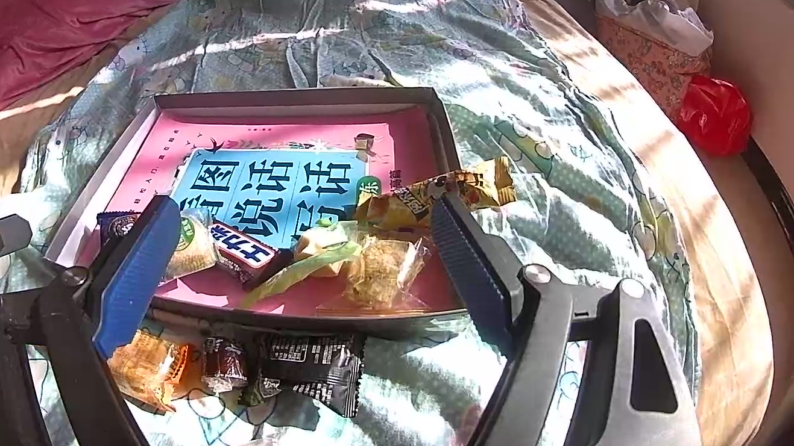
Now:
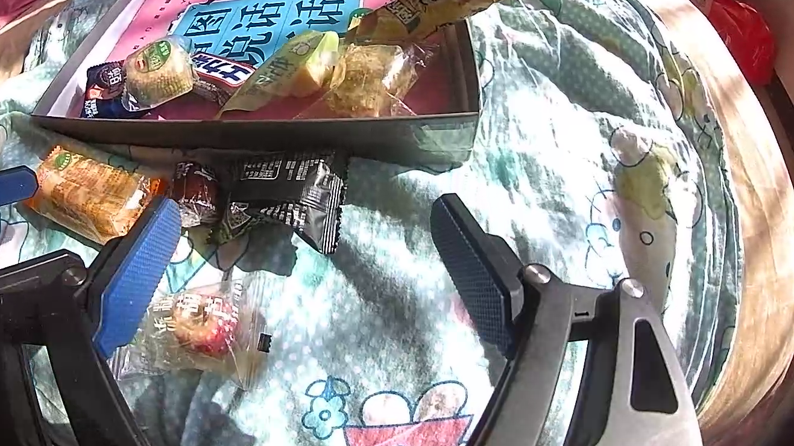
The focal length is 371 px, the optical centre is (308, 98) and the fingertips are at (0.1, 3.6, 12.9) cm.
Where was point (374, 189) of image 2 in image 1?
[387, 364]
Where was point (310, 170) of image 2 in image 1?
[333, 354]
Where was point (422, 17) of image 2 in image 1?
[432, 210]
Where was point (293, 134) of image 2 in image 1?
[317, 322]
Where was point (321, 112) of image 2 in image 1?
[342, 305]
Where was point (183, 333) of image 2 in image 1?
out of view
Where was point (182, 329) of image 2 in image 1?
out of view
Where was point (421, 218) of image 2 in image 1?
[425, 385]
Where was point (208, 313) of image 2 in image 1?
out of view
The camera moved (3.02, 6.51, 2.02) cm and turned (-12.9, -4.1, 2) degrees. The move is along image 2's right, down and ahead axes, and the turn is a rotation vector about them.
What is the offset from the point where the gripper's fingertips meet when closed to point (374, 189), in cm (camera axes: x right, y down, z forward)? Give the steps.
Match in image 1: (387, 364)
Lens distortion: too large to triangulate
Depth ~ 17.5 cm
Right of the camera ~ 3.3 cm
Down from the camera ~ 4.4 cm
Offset = (right, down, depth) - fingertips = (3.3, 4.4, 17.5) - (0.1, 3.6, 12.9) = (3.2, 0.8, 4.6) cm
Would closing now pinch that exact spot? no
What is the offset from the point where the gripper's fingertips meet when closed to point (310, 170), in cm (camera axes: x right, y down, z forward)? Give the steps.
Match in image 1: (333, 354)
Lens distortion: too large to triangulate
Depth ~ 17.2 cm
Right of the camera = (x - centre x) * depth / focal length = (310 - 308) * 17.2 / 371 = 0.1 cm
Down from the camera = (y - centre y) * depth / focal length = (170 - 98) * 17.2 / 371 = 3.3 cm
Offset = (right, down, depth) - fingertips = (0.1, 3.3, 17.2) - (0.1, 3.6, 12.9) = (0.0, -0.3, 4.3) cm
Would closing now pinch that exact spot? no
